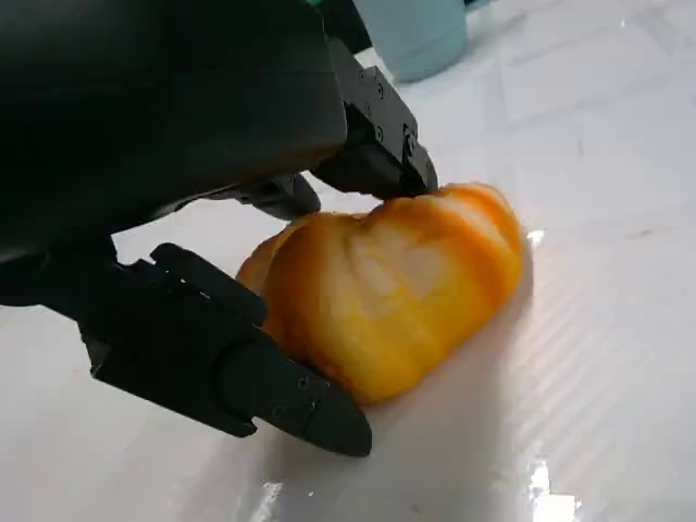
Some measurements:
the spot at [132, 492] distance from lens: 6.4 in
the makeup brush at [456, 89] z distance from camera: makeup brush not visible
pixel of the bread: [401, 289]
the spot at [310, 399] camera distance: 4.3 in
